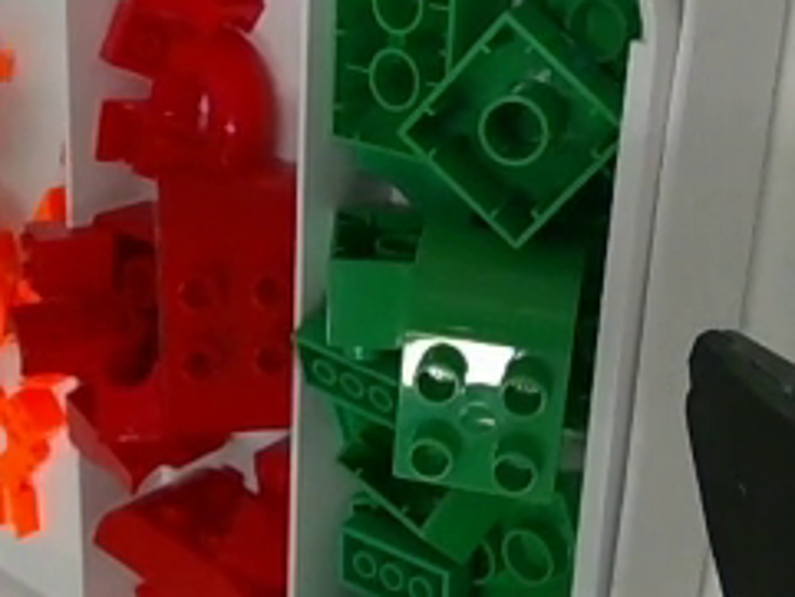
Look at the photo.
Give me the depth of the green brick at (522,123).
24.4 centimetres
open gripper how much for the green brick at (522,123)?
3.5 centimetres
